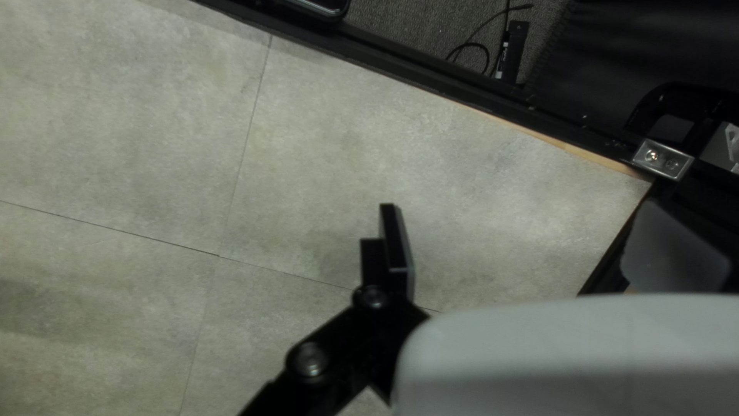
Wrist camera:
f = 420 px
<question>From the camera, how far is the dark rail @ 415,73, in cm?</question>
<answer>I'd estimate 27.2 cm.</answer>
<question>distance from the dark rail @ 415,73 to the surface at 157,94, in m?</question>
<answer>It comes to 0.168 m.</answer>
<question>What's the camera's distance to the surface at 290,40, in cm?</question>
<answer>That's 25.9 cm.</answer>
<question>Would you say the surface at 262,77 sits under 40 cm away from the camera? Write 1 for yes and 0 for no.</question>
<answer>1</answer>
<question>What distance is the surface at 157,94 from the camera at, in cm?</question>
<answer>Looks like 26.7 cm.</answer>
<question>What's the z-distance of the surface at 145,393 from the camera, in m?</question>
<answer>Close to 0.377 m.</answer>
